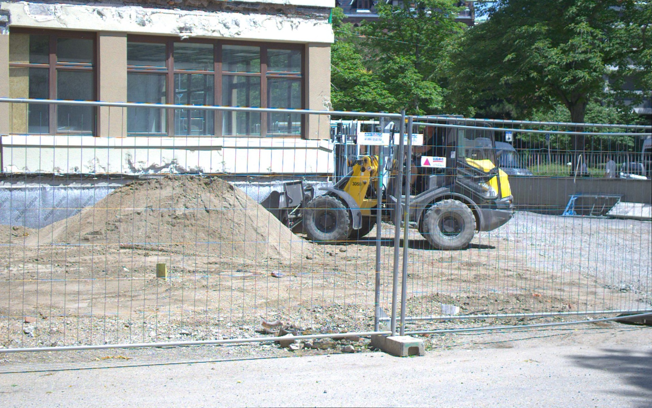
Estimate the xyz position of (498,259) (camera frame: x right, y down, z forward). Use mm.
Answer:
(2999, 1016, 19944)

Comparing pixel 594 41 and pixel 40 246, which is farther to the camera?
pixel 594 41

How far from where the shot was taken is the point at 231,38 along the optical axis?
3007 cm

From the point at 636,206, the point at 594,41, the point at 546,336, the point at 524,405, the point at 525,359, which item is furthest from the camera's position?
the point at 594,41

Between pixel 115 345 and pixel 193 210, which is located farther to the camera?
pixel 193 210

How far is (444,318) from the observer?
12166 mm

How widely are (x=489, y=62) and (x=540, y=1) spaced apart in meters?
2.72

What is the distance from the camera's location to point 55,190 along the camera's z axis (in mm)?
27845

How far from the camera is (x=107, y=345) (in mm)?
9859

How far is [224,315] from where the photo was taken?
11990mm

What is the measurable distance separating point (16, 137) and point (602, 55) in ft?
66.6

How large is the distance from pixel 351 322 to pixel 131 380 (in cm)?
335

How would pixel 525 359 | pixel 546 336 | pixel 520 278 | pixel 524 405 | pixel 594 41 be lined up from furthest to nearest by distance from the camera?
pixel 594 41
pixel 520 278
pixel 546 336
pixel 525 359
pixel 524 405

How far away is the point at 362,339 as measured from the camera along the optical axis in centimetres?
958

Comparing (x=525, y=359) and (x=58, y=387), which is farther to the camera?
(x=525, y=359)

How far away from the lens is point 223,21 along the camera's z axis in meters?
29.8

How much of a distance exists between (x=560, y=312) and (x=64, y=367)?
5.86 metres

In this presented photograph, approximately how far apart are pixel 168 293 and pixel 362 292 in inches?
92.6

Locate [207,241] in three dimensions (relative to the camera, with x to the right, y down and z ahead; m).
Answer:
(-1.88, 0.66, 18.85)

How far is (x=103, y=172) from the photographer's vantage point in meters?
28.5

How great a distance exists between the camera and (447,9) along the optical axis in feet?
169

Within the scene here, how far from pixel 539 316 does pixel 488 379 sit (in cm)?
331

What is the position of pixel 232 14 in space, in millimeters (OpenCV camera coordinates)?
(-2372, -4769, 30087)
